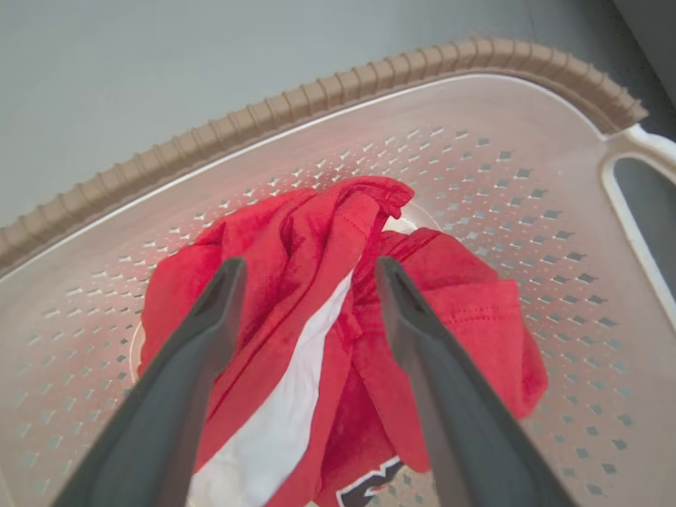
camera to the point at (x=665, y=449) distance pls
15.5 cm from the camera.
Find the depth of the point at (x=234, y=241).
Maybe 15.8 cm.
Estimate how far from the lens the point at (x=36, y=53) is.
Around 26.0 cm.
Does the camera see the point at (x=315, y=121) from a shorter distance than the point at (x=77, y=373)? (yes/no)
yes
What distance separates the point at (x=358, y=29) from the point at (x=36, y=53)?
It's about 27.5 cm.
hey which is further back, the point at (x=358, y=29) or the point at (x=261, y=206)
The farther one is the point at (x=358, y=29).
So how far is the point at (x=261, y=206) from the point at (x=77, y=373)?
About 12.4 cm apart.
